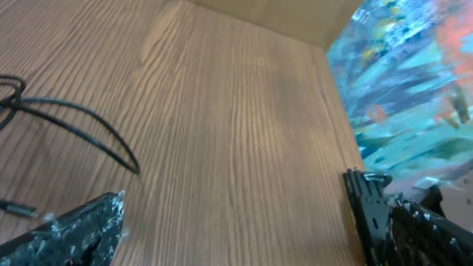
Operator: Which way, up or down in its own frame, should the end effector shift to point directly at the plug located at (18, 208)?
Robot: Down
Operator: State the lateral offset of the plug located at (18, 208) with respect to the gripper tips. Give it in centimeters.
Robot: Left: 23.6 centimetres
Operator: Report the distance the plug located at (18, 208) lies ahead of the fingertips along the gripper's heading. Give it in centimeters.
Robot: Around 13.0 centimetres
